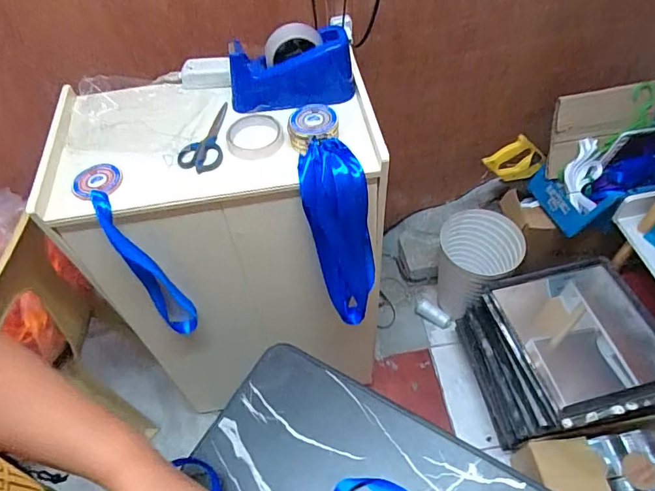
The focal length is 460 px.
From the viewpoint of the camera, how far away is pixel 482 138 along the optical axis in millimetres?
1355

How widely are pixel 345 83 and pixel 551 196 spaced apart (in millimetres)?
723

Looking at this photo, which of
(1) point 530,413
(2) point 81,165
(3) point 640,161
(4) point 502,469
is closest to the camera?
(4) point 502,469

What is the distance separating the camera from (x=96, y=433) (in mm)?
382

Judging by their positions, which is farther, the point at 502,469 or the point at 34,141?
the point at 34,141

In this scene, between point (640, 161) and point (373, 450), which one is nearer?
point (373, 450)

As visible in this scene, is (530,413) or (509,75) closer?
(530,413)

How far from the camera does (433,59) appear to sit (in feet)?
3.68

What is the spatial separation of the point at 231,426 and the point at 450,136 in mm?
1038

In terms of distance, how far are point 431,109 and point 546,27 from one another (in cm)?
35.9

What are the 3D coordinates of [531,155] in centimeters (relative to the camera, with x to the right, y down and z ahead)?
(55.3, -24.3, 124.0)

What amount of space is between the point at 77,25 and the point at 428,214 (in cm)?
111.8

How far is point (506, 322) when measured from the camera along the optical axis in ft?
3.66

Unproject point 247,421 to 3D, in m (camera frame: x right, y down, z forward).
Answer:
(-0.105, 0.233, 0.606)

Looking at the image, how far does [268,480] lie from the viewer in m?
0.56

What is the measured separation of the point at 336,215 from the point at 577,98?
0.76 m

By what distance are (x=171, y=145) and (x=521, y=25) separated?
0.95 meters

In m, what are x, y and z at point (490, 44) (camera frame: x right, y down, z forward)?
(0.414, -0.509, 1.161)

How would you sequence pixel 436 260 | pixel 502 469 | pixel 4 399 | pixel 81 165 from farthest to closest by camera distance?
pixel 436 260 → pixel 81 165 → pixel 502 469 → pixel 4 399

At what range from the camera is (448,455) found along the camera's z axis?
56.2 centimetres

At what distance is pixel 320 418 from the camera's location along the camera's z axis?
1.967ft

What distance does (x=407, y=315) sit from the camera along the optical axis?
1.46m

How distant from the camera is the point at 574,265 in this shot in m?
1.20
